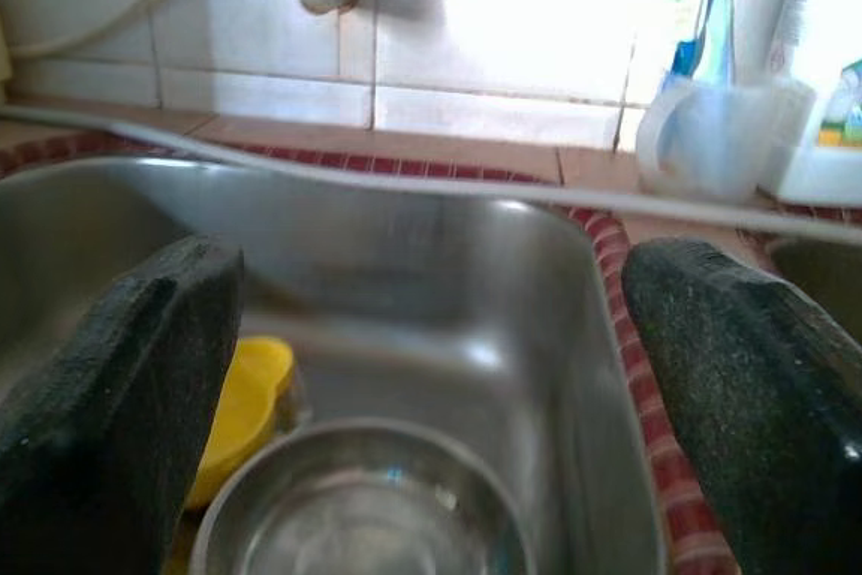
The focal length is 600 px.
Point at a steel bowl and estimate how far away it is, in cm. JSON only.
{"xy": [356, 512], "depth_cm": 33.3}
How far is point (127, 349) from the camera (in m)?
0.065
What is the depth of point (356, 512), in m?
0.333
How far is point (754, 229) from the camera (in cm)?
34.5
